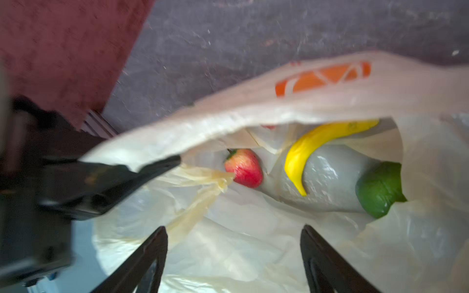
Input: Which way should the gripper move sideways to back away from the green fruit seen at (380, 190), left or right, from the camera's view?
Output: Left.
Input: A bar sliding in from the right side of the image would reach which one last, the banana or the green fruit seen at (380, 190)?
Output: The banana.
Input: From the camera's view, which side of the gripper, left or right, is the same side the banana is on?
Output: Right.
